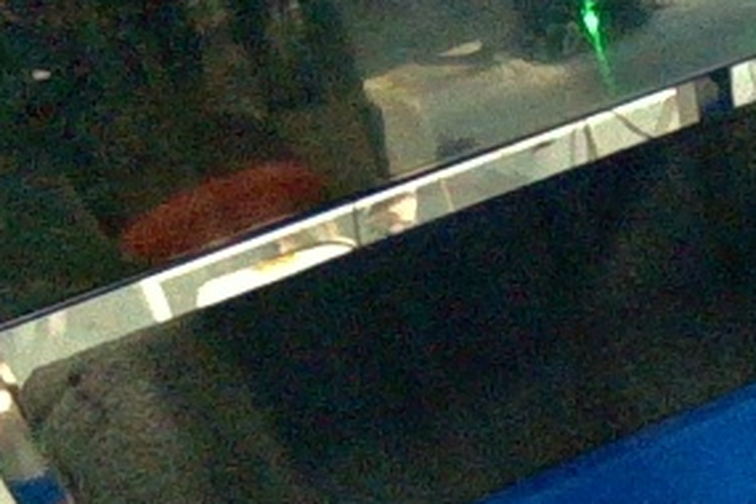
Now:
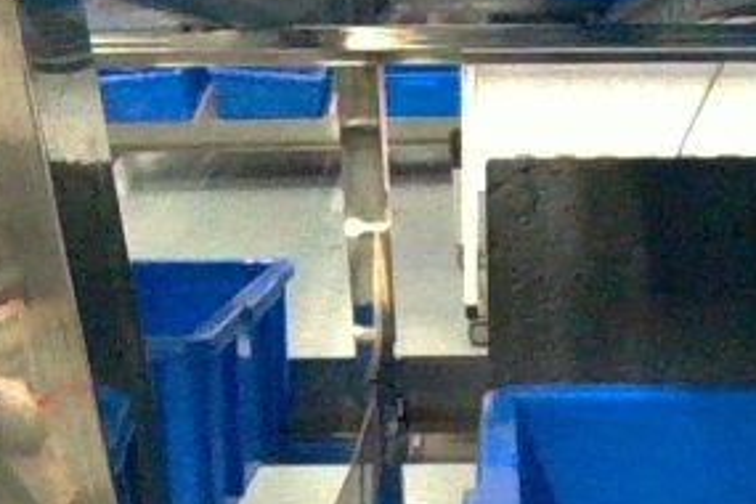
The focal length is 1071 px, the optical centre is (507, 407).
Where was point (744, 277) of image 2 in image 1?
[389, 398]
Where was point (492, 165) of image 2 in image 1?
[31, 385]
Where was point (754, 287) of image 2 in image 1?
[406, 405]
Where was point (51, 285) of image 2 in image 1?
out of view
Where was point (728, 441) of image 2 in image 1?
out of view
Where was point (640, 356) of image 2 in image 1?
out of view
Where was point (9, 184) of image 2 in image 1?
out of view
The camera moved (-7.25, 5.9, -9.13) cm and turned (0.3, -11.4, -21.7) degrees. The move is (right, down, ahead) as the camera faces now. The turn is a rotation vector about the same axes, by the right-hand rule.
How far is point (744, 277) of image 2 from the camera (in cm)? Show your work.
Same point in image 1: (389, 398)
Lens distortion: small
With the camera's turn undone = (389, 398) rotated by (-0.3, 11.4, 21.7) degrees = (608, 401)
Parallax in x = 608 - 744 = -136 px
Pixels from centre = 608 - 507 = 101 px
Depth = (focal length × move right - pixels from centre × move ahead) / parallax = (1071 × (-7.25) - 101 × (-9.13)) / (-136) = (-7764.75 - (-922.13)) / (-136) = -6842.62 / (-136) = 50.3 cm
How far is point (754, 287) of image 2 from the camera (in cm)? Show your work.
Same point in image 1: (406, 405)
Lens distortion: small
With the camera's turn undone = (406, 405) rotated by (-0.3, 11.4, 21.7) degrees = (622, 413)
Parallax in x = 622 - 754 = -132 px
Pixels from centre = 622 - 507 = 115 px
Depth = (focal length × move right - pixels from centre × move ahead) / parallax = (1071 × (-7.25) - 115 × (-9.13)) / (-132) = (-7764.75 - (-1049.95)) / (-132) = -6714.8 / (-132) = 50.9 cm
